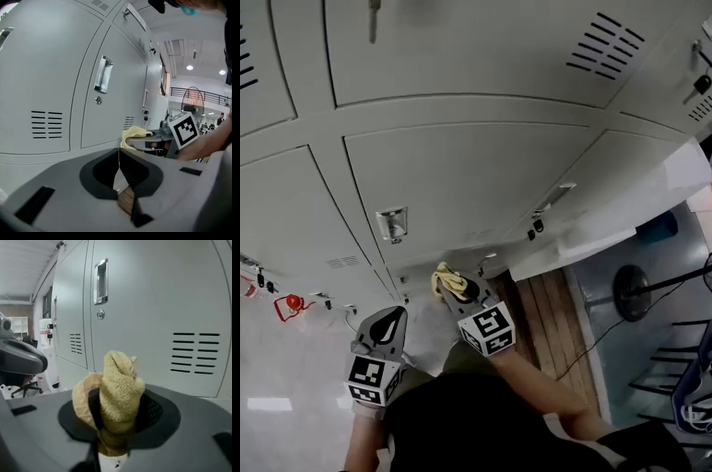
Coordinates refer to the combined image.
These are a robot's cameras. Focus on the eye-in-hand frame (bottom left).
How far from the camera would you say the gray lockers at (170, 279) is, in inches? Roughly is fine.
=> 3 inches
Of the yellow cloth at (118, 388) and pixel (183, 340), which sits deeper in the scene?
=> pixel (183, 340)
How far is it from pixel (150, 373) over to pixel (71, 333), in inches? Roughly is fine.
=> 10 inches
